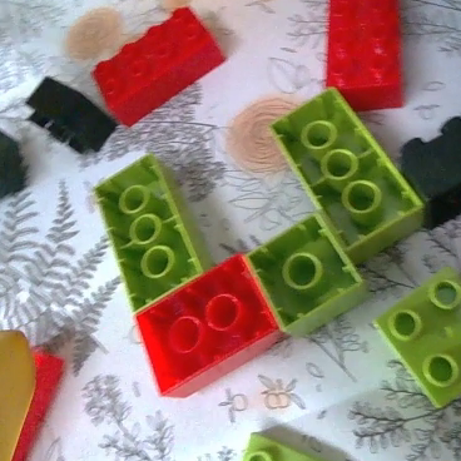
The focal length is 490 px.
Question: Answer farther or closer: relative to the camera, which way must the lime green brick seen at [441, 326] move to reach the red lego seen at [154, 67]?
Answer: Farther.

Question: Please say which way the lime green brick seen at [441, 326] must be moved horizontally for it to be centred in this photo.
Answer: Left.

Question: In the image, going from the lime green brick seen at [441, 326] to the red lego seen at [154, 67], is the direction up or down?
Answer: Up.

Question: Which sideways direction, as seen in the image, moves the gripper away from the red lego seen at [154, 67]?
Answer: Right.

